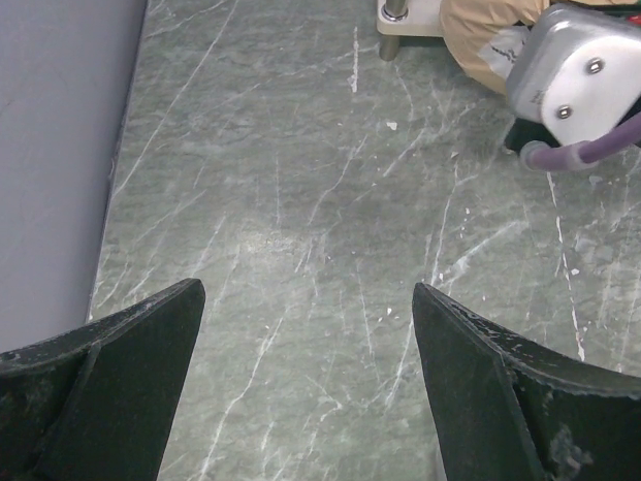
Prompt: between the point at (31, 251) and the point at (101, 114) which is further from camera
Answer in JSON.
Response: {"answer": "point at (101, 114)"}

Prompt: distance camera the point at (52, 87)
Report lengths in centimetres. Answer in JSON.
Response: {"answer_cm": 39.1}

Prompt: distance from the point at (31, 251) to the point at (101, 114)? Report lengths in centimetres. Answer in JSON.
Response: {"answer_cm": 19.1}

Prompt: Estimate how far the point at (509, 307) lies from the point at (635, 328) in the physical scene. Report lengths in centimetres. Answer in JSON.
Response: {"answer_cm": 12.9}

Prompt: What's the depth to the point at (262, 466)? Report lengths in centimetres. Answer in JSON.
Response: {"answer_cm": 37.3}

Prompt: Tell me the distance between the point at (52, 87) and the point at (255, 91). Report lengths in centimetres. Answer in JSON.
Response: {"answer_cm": 21.5}

